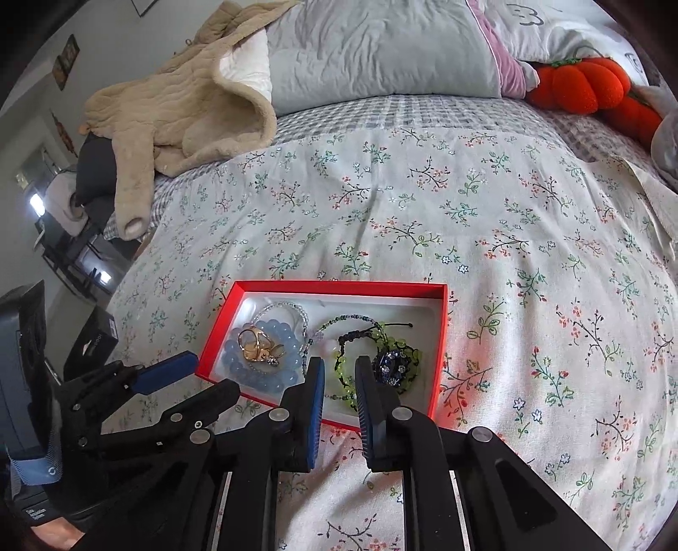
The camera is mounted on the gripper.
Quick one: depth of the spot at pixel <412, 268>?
23.0 cm
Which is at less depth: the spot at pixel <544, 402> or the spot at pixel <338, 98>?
the spot at pixel <544, 402>
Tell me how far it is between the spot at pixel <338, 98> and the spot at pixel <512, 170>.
48.3 cm
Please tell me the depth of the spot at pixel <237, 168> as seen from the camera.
42.2 cm
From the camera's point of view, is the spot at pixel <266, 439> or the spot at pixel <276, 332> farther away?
the spot at pixel <276, 332>
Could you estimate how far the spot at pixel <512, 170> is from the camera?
25.7 cm
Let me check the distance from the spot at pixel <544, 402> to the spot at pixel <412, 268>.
16.3 cm
